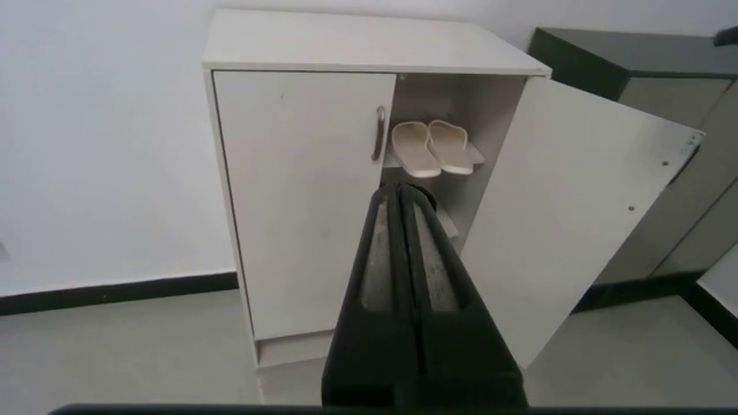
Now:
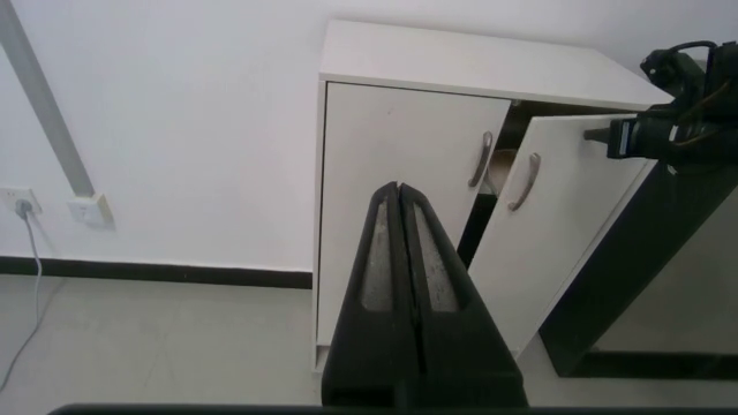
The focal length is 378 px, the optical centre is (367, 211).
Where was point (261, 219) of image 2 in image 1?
[179, 224]
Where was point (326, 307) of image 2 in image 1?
[257, 300]
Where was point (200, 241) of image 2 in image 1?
[114, 257]
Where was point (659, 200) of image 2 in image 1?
hidden
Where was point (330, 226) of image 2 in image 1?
[244, 218]
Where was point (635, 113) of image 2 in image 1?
[509, 78]
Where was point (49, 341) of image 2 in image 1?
out of view
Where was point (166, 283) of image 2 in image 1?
[83, 307]
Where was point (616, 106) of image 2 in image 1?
[492, 73]
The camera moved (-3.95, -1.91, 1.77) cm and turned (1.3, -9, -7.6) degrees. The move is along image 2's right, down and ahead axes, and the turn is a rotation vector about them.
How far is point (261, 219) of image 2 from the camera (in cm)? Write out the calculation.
Same point in image 1: (179, 224)
Lens distortion: small
Without the rotation = (179, 224) rotated by (-1.3, 9, 7.6) degrees = (247, 212)
Shift in x = 247 - 261 = -14 px
Pixels from centre = 247 - 367 = -120 px
Depth = (focal length * move right - pixels from centre * move ahead) / shift = (378 * (-3.95) - (-120) * 1.77) / (-14) = (-1493.1 - (-212.4)) / (-14) = -1280.7 / (-14) = 91.5 cm
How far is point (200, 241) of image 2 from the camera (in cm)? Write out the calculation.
Same point in image 1: (114, 257)
Lens distortion: small
Without the rotation = (114, 257) rotated by (-1.3, 9, 7.6) degrees = (188, 234)
Shift in x = 188 - 200 = -12 px
Pixels from centre = 188 - 367 = -179 px
Depth = (focal length * move right - pixels from centre * move ahead) / shift = (378 * (-3.95) - (-179) * 1.77) / (-12) = (-1493.1 - (-316.83)) / (-12) = -1176.27 / (-12) = 98.0 cm
